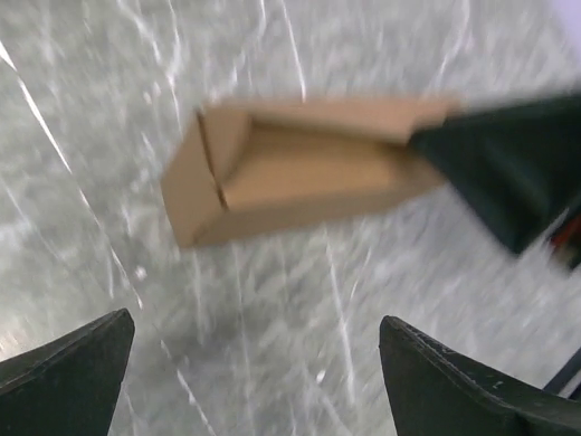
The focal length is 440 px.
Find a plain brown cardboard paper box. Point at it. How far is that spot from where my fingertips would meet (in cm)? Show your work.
Where the fingertips would meet: at (253, 323), depth: about 14.9 cm
Plain brown cardboard paper box: at (256, 168), depth: about 21.3 cm
Ahead = object depth - fingertip depth = 21.3 - 14.9 = 6.4 cm
Right of the fingertips: about -0.1 cm
Down from the fingertips: about -6.8 cm
Total distance = sqrt(ahead^2 + right^2 + down^2) = sqrt(6.4^2 + (-0.1)^2 + (-6.8)^2) = 9.3 cm
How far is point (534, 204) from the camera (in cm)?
17.8
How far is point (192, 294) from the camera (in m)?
0.284
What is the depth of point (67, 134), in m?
0.271
